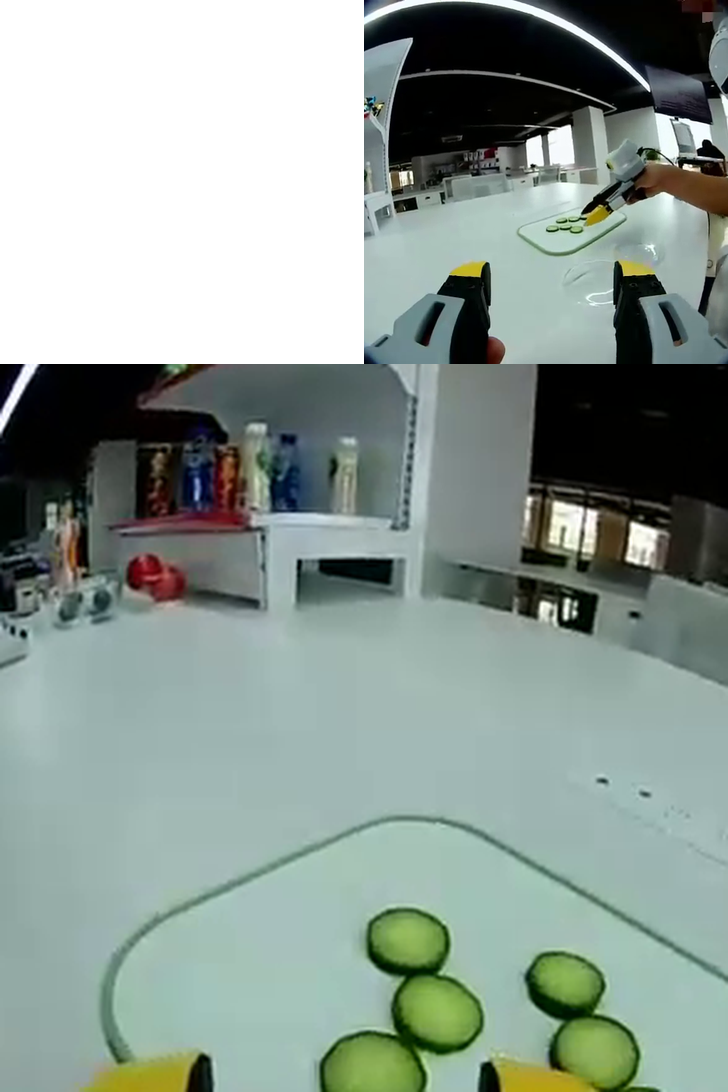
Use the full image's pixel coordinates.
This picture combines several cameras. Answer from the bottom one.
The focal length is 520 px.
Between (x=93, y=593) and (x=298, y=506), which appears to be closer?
(x=93, y=593)

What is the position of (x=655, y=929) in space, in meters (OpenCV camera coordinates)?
(0.141, 0.091, 0.209)

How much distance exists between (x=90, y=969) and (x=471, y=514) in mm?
2882

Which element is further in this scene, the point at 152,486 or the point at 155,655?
the point at 152,486

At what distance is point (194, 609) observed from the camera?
0.85 meters

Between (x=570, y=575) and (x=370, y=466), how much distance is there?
2.00 m

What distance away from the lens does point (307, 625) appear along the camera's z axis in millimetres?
745

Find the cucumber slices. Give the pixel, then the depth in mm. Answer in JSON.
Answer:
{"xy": [374, 1076], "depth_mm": 132}

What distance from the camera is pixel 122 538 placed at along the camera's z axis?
115.7 cm

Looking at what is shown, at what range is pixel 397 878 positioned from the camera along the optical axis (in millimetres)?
232

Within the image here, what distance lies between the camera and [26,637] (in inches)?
23.78

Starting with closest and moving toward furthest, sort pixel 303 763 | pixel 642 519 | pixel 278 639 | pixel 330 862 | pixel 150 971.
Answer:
pixel 150 971
pixel 330 862
pixel 303 763
pixel 278 639
pixel 642 519

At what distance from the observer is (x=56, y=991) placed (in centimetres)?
15.6

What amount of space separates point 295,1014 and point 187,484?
107.6 centimetres

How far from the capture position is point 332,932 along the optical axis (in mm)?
196

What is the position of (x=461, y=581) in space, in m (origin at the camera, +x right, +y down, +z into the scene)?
(0.524, -0.807, 2.723)

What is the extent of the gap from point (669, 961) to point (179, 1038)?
20.3cm

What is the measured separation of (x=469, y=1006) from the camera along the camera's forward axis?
160 millimetres
